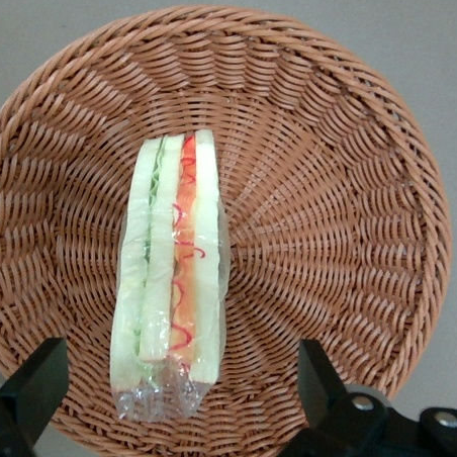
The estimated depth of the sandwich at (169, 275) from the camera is 7.4in.
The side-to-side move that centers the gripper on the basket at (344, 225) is 4.0in right.
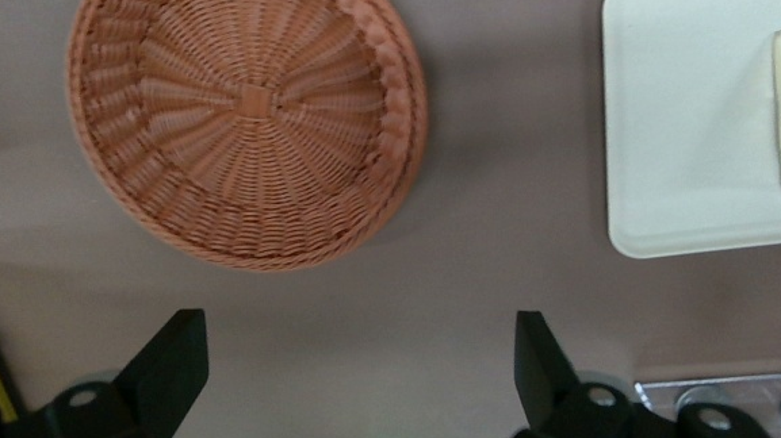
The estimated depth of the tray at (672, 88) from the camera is 17.7in.
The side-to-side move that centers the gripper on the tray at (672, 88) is 9.6in right.
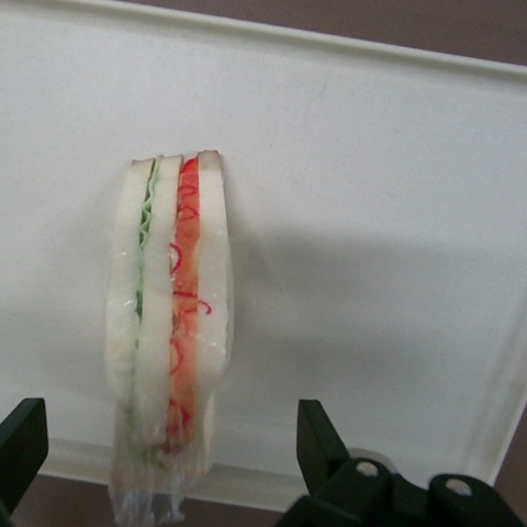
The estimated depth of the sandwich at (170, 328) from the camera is 6.6in.
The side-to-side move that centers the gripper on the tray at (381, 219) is 4.1in right.
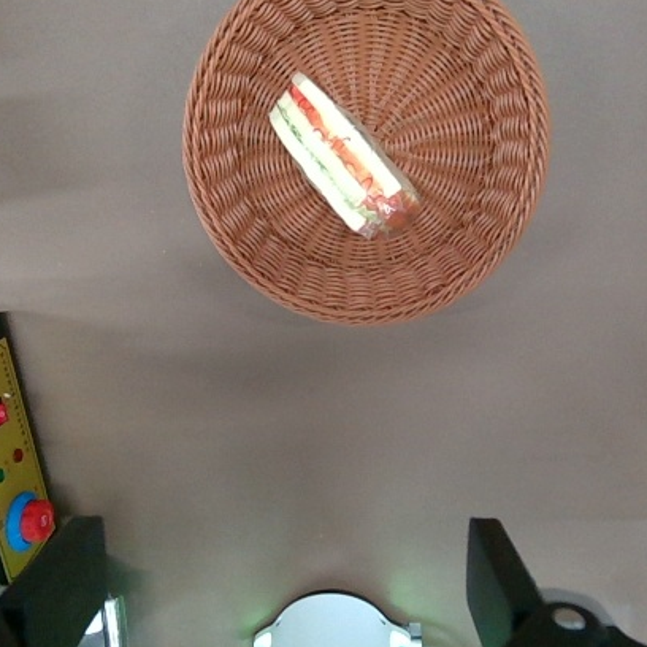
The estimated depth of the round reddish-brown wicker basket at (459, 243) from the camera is 21.4in.
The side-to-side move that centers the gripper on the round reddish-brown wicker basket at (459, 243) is 4.8in right.
